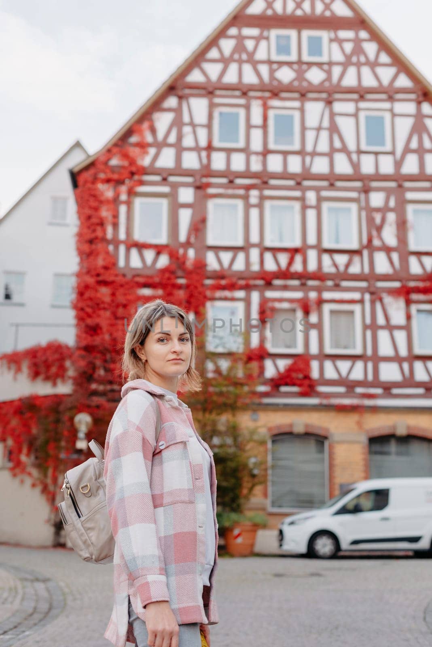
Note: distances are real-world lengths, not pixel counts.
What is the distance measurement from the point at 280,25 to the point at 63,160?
409 inches

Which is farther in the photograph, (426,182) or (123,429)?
(426,182)

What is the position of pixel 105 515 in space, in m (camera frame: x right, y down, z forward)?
(-0.35, 0.62, 2.60)

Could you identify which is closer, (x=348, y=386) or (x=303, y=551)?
(x=303, y=551)

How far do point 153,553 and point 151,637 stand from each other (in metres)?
0.22

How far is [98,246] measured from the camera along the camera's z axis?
2072 centimetres

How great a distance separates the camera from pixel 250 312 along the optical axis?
67.8ft

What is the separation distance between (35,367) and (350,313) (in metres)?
8.06

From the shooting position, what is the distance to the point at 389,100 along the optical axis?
21859mm

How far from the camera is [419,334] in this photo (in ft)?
67.7

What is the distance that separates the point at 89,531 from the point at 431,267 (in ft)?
63.6

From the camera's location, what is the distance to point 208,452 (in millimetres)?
2721

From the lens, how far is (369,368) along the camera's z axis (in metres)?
20.4

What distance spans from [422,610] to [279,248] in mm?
13530

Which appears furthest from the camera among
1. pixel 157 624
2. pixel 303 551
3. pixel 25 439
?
pixel 25 439

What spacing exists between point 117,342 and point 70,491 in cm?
1717

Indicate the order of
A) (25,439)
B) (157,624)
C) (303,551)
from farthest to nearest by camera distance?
(25,439), (303,551), (157,624)

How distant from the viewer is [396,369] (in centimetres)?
2033

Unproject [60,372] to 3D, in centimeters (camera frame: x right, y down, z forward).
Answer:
(-381, 119, 1986)

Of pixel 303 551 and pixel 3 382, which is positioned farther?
pixel 3 382

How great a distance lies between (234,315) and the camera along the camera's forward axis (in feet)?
67.5

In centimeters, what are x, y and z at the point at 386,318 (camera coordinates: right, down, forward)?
(435, -12, 2064)

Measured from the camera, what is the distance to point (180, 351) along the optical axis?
2.69 m
